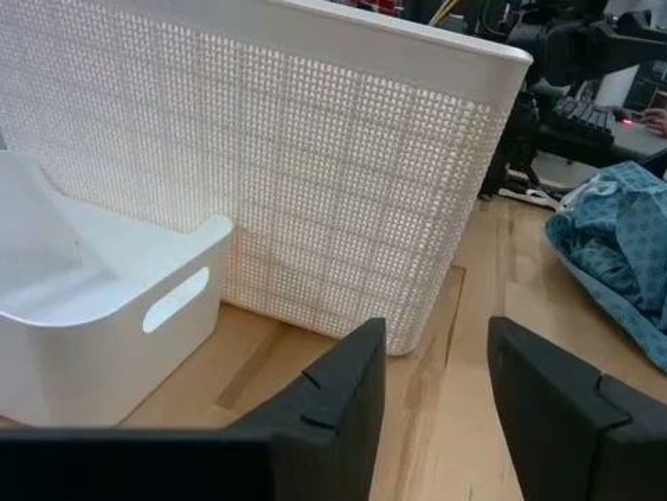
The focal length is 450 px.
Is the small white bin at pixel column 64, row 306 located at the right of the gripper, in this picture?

no

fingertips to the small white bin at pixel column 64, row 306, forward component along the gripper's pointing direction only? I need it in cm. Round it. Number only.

18

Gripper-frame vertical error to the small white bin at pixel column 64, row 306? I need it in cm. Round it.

9 down

